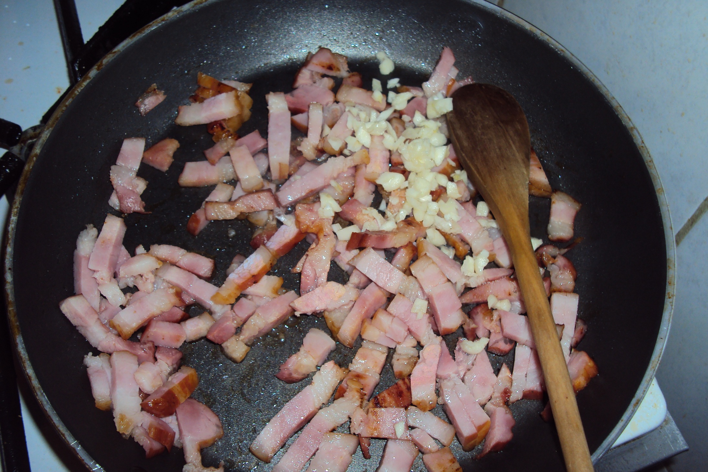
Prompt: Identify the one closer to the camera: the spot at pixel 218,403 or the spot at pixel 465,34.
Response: The spot at pixel 218,403

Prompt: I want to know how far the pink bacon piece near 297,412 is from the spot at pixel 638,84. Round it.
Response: 0.21 metres

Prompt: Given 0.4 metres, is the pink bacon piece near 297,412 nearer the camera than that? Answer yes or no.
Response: Yes

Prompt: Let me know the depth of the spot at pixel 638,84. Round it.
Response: 0.26 metres

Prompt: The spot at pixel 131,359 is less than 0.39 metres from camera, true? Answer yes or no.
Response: Yes

